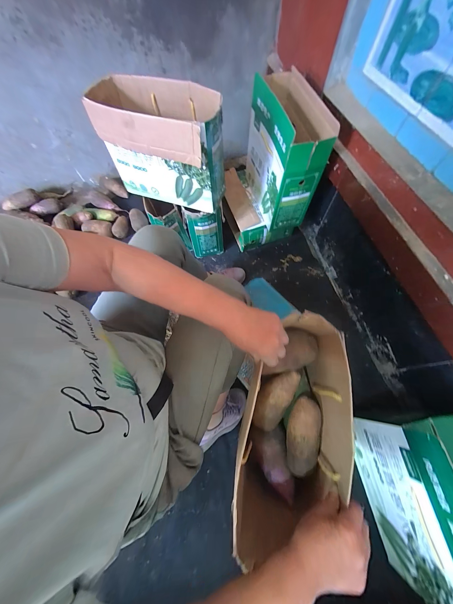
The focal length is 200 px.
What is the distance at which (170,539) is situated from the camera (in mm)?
582

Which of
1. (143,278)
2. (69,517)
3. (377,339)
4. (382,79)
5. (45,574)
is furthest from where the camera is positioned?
(377,339)

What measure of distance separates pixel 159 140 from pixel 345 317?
83.8 centimetres

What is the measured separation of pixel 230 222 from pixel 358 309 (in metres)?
0.62

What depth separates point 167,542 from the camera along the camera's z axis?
0.58 m

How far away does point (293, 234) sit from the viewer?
0.97m

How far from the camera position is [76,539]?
0.469 ft

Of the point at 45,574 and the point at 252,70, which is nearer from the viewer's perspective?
the point at 45,574

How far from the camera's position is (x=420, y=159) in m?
0.48

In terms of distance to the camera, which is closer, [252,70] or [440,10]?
[440,10]

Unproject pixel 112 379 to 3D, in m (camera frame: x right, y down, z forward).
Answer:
(-0.136, 0.092, 0.244)

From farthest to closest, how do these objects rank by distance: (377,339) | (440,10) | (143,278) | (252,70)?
(252,70), (377,339), (440,10), (143,278)

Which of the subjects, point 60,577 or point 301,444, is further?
point 301,444

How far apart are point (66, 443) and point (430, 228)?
696 mm

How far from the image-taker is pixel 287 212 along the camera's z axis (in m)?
0.75

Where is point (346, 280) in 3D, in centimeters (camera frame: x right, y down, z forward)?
(44.5, -8.1, 76.0)

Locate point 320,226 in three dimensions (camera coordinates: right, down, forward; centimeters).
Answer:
(39.7, -31.9, 86.4)

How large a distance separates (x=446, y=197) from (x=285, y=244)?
0.55 m

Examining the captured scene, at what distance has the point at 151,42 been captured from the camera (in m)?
0.69

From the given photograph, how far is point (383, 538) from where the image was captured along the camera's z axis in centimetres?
52.8

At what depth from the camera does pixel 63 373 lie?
0.653 ft

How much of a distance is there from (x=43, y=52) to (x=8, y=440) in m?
1.11

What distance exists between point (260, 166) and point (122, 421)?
0.89m
